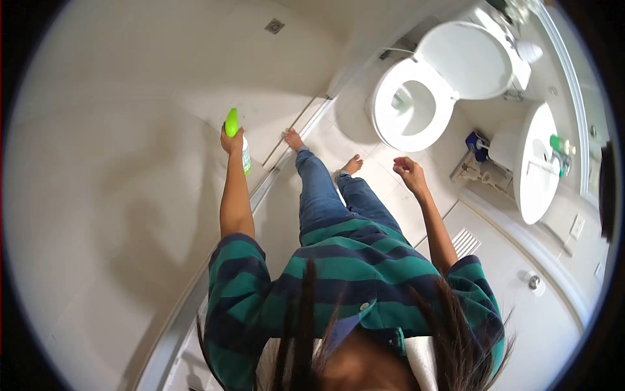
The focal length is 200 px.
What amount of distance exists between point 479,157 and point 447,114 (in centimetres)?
67.3

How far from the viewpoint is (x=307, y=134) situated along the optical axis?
1152mm

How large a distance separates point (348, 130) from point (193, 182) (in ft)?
2.89

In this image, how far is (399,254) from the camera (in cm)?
26.0

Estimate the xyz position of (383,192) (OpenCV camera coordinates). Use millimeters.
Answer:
(483, 3, 1213)

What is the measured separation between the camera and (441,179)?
1.16 m

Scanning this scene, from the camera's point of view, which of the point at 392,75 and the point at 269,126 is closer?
the point at 392,75

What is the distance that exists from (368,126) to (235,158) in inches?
35.22

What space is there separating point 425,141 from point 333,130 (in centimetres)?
55.6

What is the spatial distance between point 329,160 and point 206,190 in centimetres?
75.7

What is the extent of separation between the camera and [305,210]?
60.0 cm

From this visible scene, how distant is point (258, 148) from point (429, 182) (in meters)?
1.16

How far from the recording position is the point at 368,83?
98.0 centimetres

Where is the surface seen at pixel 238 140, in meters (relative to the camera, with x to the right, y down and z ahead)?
(-0.189, -0.140, 0.511)

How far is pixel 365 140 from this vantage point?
1.14m

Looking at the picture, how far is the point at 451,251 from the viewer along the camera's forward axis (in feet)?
1.08

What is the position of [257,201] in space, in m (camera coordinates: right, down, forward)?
(-0.206, 0.038, 0.803)

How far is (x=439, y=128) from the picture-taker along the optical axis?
710 millimetres

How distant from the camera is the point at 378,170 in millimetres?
1175
